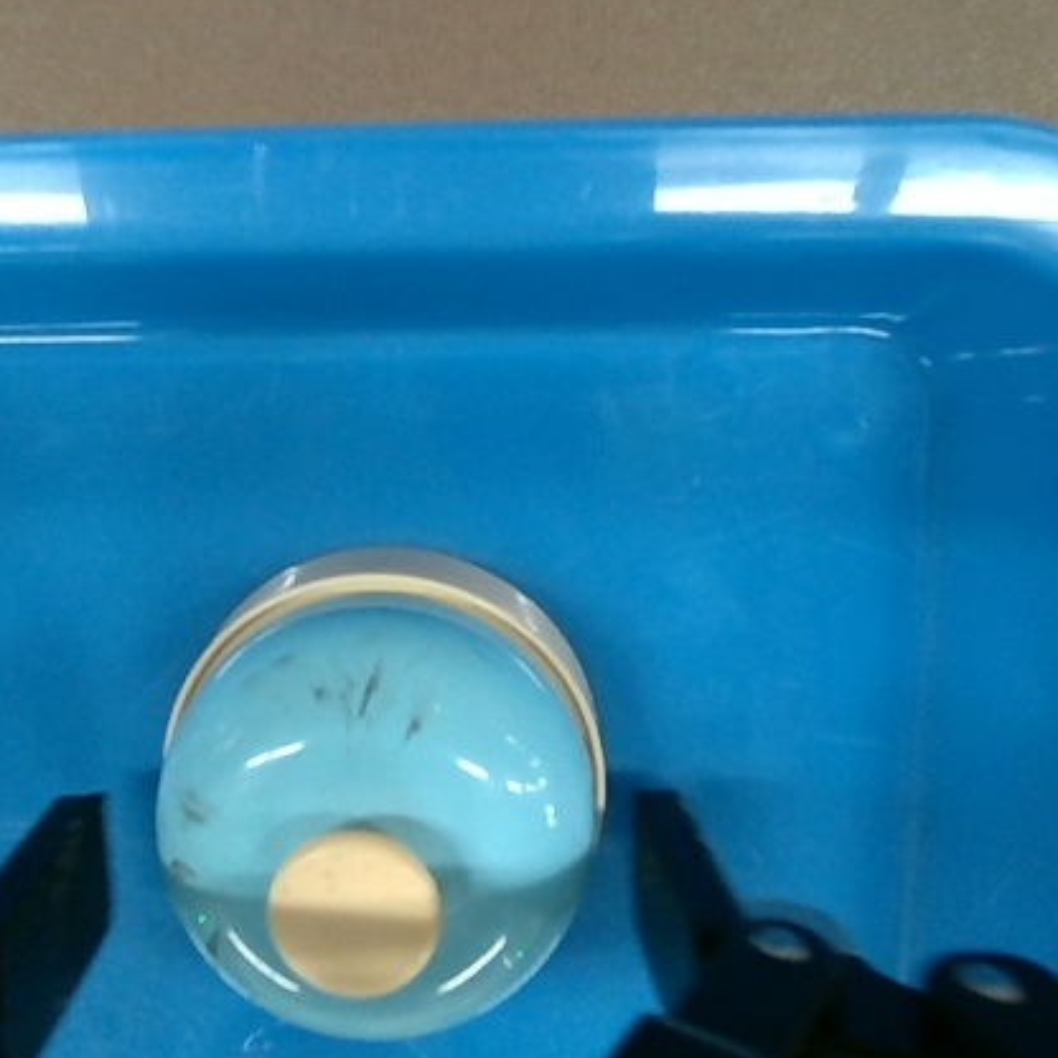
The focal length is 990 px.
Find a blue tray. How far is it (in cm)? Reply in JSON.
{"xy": [1041, 481], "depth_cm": 12.4}
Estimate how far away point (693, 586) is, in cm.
14.6
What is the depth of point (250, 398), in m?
0.146
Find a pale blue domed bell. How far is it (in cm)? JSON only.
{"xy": [380, 784], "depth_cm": 11.6}
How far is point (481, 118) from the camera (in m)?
0.142
